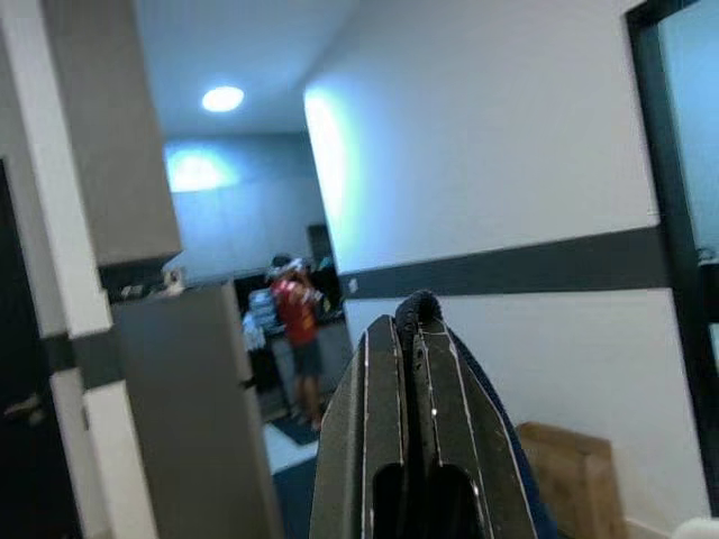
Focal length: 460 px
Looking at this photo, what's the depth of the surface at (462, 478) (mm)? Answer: 66 millimeters.
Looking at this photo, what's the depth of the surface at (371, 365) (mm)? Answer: 83 millimeters.
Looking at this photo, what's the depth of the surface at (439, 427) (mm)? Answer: 71 millimeters.
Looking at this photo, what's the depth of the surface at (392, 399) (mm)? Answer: 77 millimeters.
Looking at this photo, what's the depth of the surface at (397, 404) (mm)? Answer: 76 millimeters.
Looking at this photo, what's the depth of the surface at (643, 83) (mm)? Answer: 986 millimeters.
